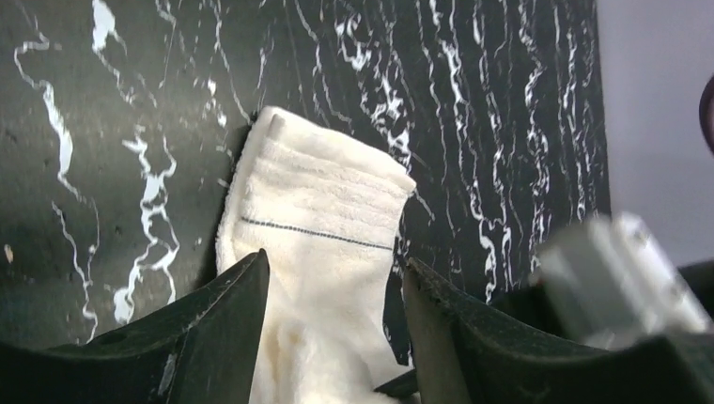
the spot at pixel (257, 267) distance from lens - 0.131 m
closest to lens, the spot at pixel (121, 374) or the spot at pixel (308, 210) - the spot at pixel (121, 374)
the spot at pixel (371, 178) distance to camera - 0.329 m
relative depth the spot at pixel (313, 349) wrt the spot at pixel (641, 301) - 0.090 m
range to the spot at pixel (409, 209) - 0.390 m
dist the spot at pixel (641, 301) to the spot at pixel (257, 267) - 0.122 m
